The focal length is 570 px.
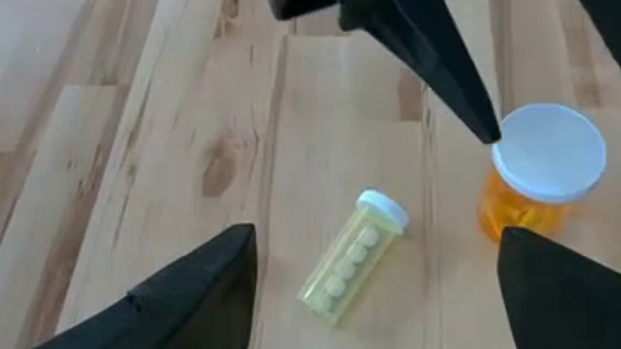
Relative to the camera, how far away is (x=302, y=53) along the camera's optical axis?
1.150ft

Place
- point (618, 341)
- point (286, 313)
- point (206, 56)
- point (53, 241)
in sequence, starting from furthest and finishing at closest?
point (206, 56)
point (53, 241)
point (286, 313)
point (618, 341)

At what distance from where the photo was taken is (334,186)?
304 millimetres

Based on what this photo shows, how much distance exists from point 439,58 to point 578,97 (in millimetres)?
153

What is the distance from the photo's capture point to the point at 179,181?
0.315 metres

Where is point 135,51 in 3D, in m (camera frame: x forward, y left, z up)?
(0.364, 0.111, 0.078)

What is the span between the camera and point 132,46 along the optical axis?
1.203ft

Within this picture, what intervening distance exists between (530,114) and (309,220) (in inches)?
4.77

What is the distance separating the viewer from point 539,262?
8.9 cm

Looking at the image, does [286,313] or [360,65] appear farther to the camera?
[360,65]

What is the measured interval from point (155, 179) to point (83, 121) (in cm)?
6.4

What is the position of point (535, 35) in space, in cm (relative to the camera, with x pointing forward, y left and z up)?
(34.1, -13.9, 8.6)

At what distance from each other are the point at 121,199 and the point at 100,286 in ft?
0.159

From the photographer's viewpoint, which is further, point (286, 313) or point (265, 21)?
point (265, 21)

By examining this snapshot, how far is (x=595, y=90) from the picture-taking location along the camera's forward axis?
0.318m

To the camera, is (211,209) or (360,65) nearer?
(211,209)

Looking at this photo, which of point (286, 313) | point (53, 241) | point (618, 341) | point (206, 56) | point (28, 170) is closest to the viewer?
point (618, 341)

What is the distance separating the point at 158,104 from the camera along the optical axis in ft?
1.123

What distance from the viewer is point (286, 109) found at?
331 mm

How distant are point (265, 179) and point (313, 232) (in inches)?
1.61

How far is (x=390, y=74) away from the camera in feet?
1.105

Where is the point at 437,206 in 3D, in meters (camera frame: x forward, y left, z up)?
(0.293, -0.066, -0.016)
